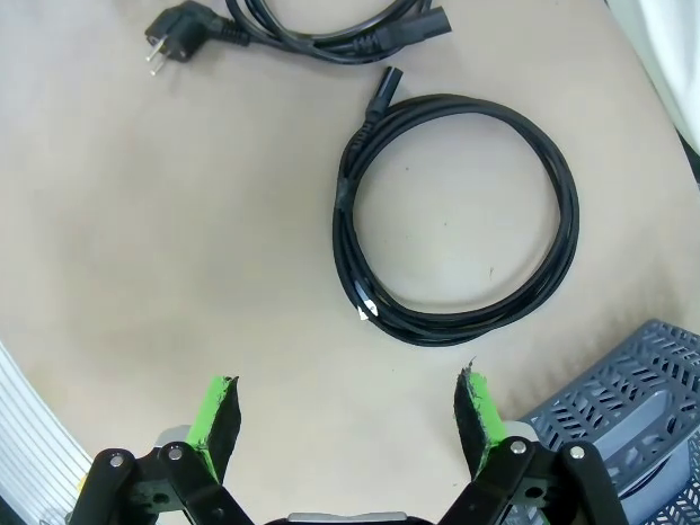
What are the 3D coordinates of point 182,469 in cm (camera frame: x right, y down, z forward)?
(-4.3, 5.3, 9.0)

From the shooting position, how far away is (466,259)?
0.870ft

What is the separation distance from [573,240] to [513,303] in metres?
0.061

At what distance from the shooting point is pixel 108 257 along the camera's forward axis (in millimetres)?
266

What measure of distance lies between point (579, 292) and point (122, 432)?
0.393 meters

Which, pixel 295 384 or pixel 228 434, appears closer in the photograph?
pixel 228 434

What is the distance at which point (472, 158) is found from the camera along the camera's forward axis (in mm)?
252

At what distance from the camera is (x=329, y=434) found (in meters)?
0.293

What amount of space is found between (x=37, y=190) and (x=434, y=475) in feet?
1.311

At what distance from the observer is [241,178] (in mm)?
255

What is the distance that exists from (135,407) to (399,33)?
336mm

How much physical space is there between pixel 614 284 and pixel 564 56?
174 mm

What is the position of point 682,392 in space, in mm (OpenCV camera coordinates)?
(211, 81, 187)

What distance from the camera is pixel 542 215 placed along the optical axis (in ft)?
0.848

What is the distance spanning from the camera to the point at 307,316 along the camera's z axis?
0.898 feet

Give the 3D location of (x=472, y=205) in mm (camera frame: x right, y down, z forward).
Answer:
(81, -38, 258)

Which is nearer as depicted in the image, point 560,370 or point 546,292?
point 546,292

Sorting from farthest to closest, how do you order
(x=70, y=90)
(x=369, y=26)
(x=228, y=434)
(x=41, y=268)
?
(x=41, y=268), (x=70, y=90), (x=369, y=26), (x=228, y=434)

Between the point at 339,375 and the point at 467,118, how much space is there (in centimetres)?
19.6

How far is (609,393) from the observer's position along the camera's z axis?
0.242 m

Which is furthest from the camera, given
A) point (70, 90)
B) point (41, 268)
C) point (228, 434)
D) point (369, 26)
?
point (41, 268)

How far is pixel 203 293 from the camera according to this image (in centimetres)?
27.1

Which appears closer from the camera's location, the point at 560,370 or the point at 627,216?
the point at 627,216
